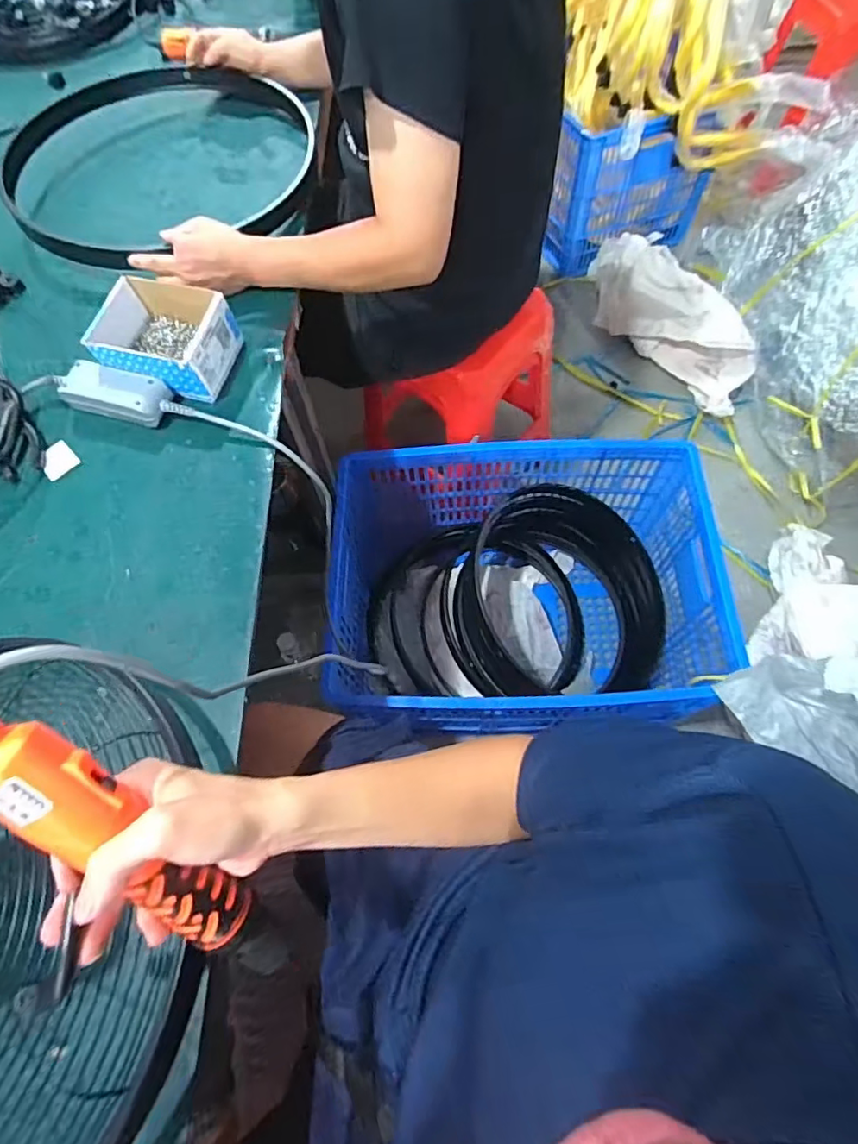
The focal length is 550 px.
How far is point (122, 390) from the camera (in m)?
0.63
